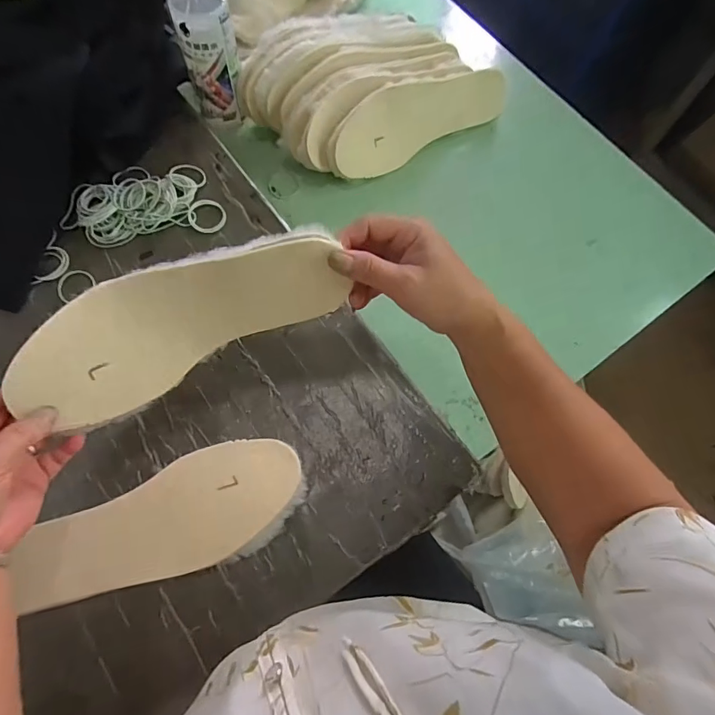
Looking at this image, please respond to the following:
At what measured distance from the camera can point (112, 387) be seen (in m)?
0.367

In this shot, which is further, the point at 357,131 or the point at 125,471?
the point at 357,131

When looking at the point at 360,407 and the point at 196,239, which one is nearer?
the point at 360,407

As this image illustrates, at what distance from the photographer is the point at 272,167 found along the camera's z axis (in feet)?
1.989

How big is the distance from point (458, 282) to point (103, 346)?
281 millimetres

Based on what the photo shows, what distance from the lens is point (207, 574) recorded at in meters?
0.401

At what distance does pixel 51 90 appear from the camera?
0.488 m

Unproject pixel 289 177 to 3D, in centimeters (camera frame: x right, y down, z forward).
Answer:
(-9.1, -24.2, 60.6)

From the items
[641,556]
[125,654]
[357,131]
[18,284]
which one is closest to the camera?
[641,556]

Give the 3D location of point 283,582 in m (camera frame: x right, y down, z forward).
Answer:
(-0.066, 0.199, 0.399)

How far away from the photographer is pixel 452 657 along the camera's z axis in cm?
23.3

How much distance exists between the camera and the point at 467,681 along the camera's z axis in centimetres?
21.7

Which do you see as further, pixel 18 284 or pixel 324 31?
pixel 324 31

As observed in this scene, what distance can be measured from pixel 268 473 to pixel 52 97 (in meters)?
0.463

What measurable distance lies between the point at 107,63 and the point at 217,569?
22.48 inches

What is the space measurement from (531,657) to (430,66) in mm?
660

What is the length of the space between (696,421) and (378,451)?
126.3 centimetres

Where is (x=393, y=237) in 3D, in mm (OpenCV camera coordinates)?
(27, -91, 340)

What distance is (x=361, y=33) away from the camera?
1.958 ft

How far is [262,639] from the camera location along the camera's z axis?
31.6cm

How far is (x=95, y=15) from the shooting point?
1.771ft

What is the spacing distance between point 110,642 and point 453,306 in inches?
15.50

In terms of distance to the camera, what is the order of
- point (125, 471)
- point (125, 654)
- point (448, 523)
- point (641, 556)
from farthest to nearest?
point (448, 523)
point (125, 471)
point (125, 654)
point (641, 556)
